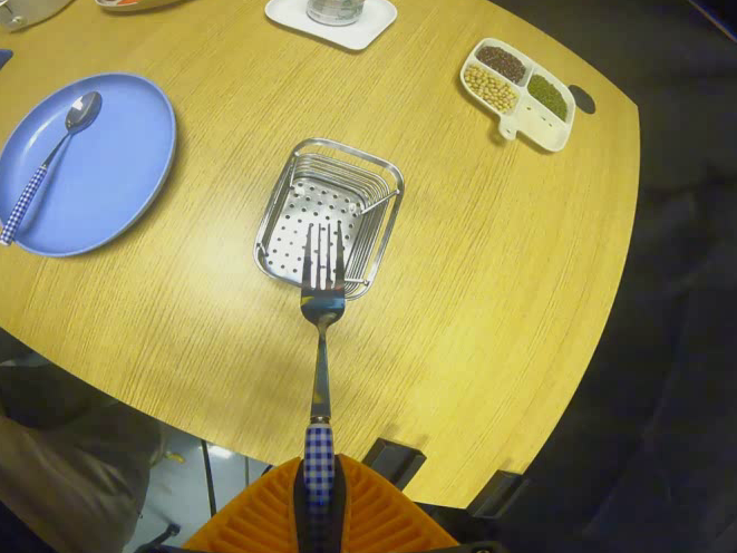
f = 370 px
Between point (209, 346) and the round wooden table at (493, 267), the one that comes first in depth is point (209, 346).
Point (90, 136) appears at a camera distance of 25.3 cm.
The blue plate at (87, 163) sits 25.4 cm from the camera.
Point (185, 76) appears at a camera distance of 28.3 cm.
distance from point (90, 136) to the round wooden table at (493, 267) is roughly 42.4 cm
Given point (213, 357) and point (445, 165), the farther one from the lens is point (445, 165).
